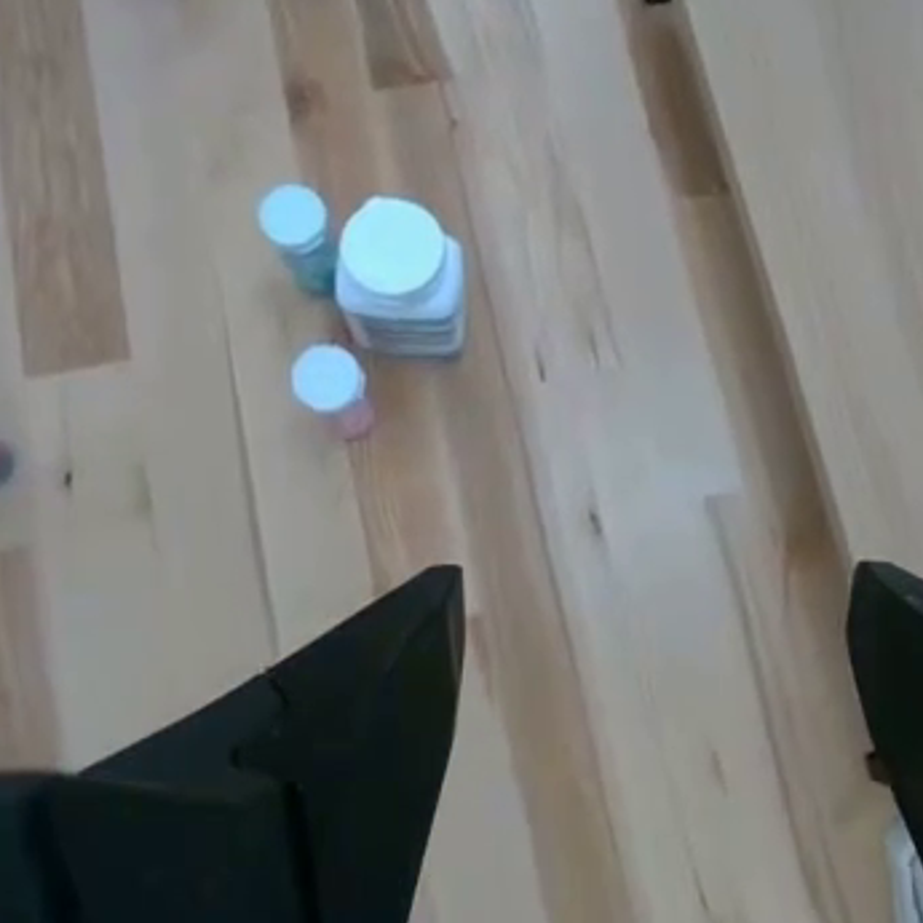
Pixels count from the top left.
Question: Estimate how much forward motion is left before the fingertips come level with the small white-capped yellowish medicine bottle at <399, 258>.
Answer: Roughly 0.235 meters.

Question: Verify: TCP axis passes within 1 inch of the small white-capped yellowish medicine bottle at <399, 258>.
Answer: no

